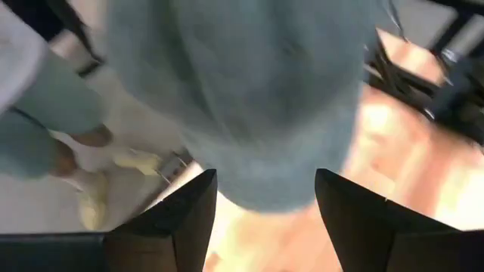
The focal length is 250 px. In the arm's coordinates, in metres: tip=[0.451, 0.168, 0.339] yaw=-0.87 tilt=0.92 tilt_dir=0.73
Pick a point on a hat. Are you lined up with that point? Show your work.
Hat: at (242, 98)
Where the gripper would land if lowered straight down: (261, 258)
Error right in the image ~ -0.012 m
Error up in the image ~ 0.026 m
Image right, in the arm's axes = (cos(yaw), sin(yaw)) = (cos(-0.87), sin(-0.87)) = (0.645, -0.764)
Image up, in the arm's axes = (-sin(yaw), cos(yaw)) = (0.764, 0.645)
Move = error right * image right + error up * image up = -0.012 * (0.645, -0.764) + 0.026 * (0.764, 0.645) = (0.012, 0.026) m
Target = tip + move = (0.451, 0.168) + (0.012, 0.026) = (0.463, 0.194) m
Length of the move = sqrt(0.012**2 + 0.026**2) = 0.029 m
Lined up (within 0.02 m)? 0.029 >= 0.02, so no
